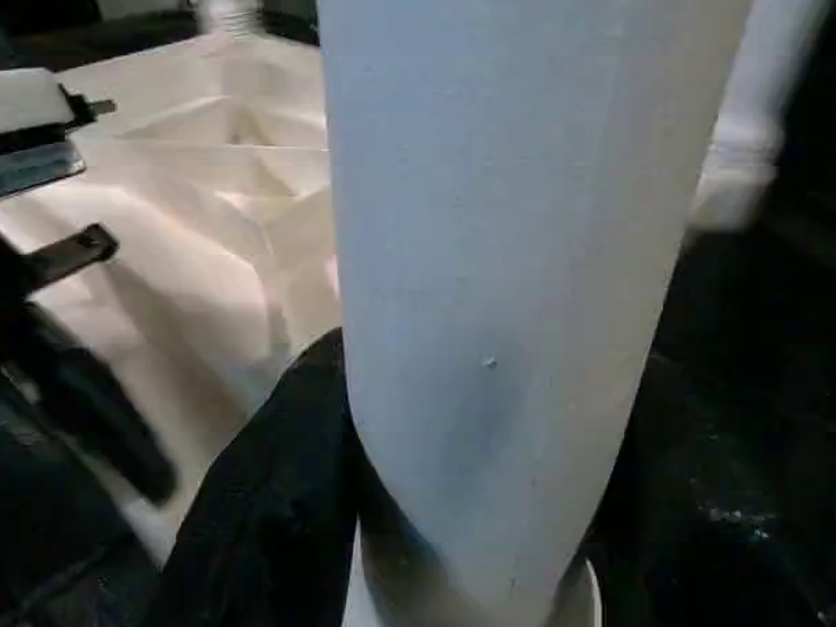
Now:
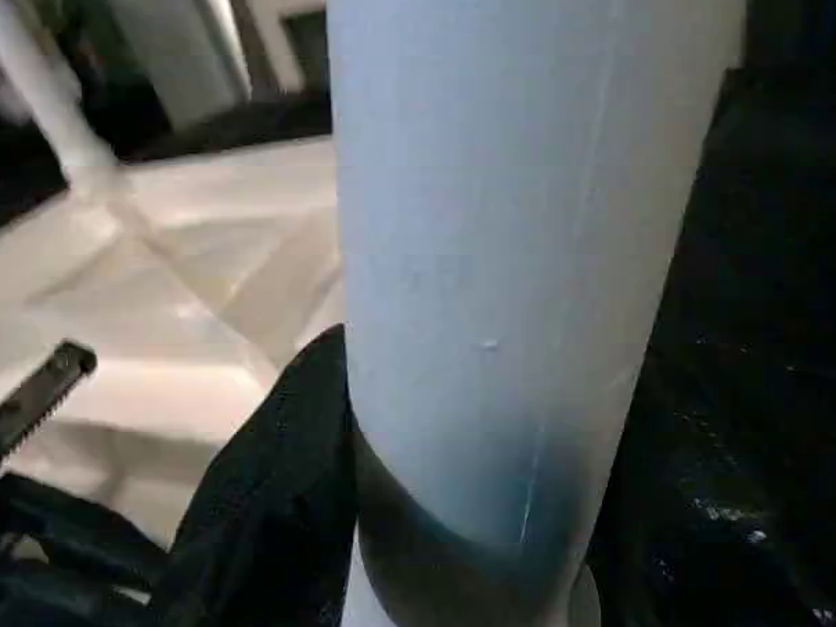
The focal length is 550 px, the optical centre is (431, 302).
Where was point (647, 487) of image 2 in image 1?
on the gripper
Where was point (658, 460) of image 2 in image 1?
on the gripper
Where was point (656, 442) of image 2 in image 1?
on the gripper
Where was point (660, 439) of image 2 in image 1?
on the gripper
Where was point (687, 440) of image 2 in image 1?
on the gripper
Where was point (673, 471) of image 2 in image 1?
on the gripper
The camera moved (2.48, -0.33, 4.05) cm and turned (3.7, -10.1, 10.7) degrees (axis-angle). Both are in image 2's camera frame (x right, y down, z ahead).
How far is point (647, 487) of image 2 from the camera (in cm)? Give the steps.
Same point in image 1: it moves with the camera, so can't triangulate
Estimated depth ≈ 6.4 cm
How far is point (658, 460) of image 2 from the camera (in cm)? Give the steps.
Same point in image 1: it moves with the camera, so can't triangulate
Estimated depth ≈ 6.4 cm
